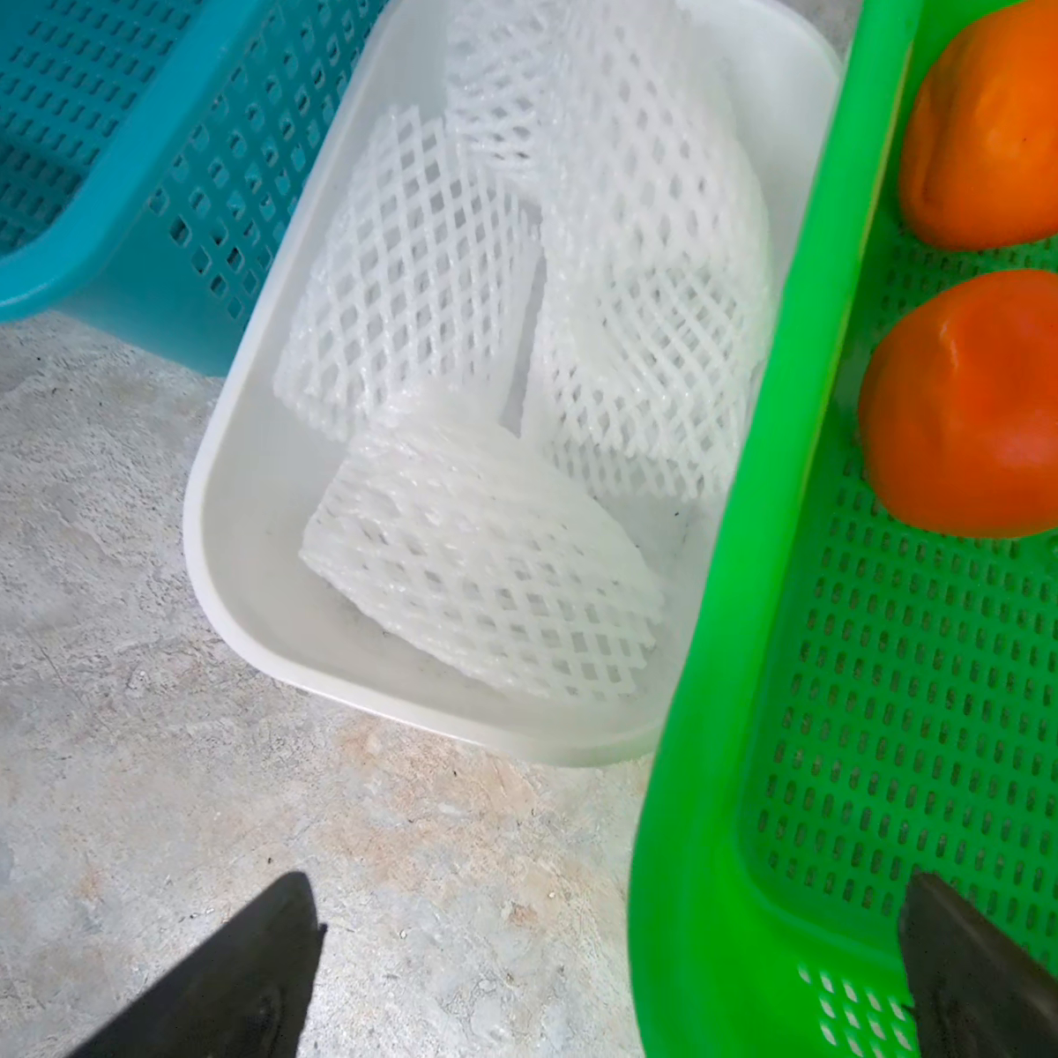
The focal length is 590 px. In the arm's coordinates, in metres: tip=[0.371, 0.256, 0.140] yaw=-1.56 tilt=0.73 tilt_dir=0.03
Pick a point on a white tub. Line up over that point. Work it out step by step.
White tub: pixel (218, 513)
Spot straight below the gripper: (607, 807)
Error right in the picture ≈ -0.113 m
Error up in the picture ≈ 0.079 m
Picture right, in the arm's axes = (cos(yaw), sin(yaw)) = (cos(-1.56), sin(-1.56)) = (0.011, -1.000)
Picture up, in the arm's axes = (-sin(yaw), cos(yaw)) = (1.000, 0.011)
Move = error right · picture right + error up · picture up = -0.113 · (0.011, -1.000) + 0.079 · (1.000, 0.011) = (0.078, 0.114) m
Target = tip + move = (0.371, 0.256) + (0.078, 0.114) = (0.449, 0.370) m
Distance to move = √(0.078² + 0.114²) = 0.138 m
Lined up to begin with (within 0.02 m)? 0.138 ≥ 0.02, so no
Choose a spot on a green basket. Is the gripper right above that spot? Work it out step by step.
Green basket: pixel (1016, 733)
Spot straight below the gripper: (607, 807)
Error right in the picture ≈ 0.147 m
Error up in the picture ≈ 0.025 m
Picture right, in the arm's axes = (cos(yaw), sin(yaw)) = (cos(-1.56), sin(-1.56)) = (0.011, -1.000)
Picture up, in the arm's axes = (-sin(yaw), cos(yaw)) = (1.000, 0.011)
Move = error right · picture right + error up · picture up = 0.147 · (0.011, -1.000) + 0.025 · (1.000, 0.011) = (0.027, -0.147) m
Target = tip + move = (0.371, 0.256) + (0.027, -0.147) = (0.398, 0.109) m
Distance to move = √(0.027² + (-0.147)²) = 0.149 m
Lined up (within 0.02 m)? 0.149 ≥ 0.02, so no
